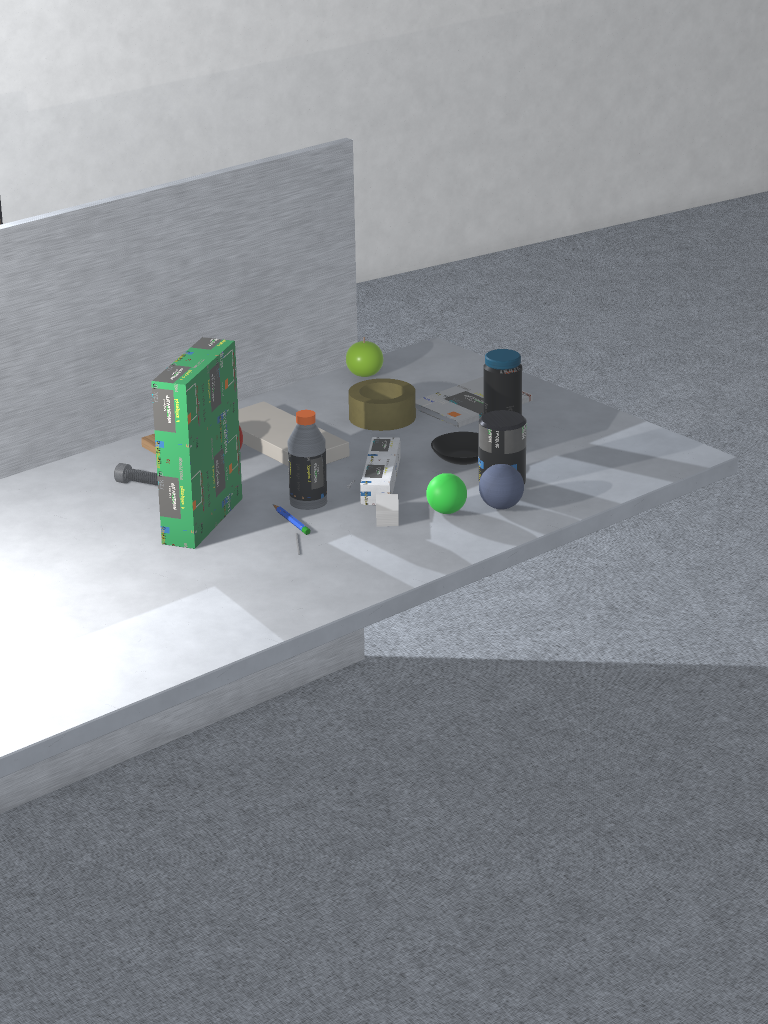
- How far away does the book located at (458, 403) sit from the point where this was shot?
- 3.90 m, roughly.
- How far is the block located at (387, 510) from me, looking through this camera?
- I'd estimate 3.49 m.
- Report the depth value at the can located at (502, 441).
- Roughly 3.56 m from the viewpoint.
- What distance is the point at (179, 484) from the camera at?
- I'd estimate 3.40 m.
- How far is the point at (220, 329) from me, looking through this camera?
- Around 4.19 m.
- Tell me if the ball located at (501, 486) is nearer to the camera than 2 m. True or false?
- False.
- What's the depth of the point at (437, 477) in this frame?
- Somewhere near 3.51 m.
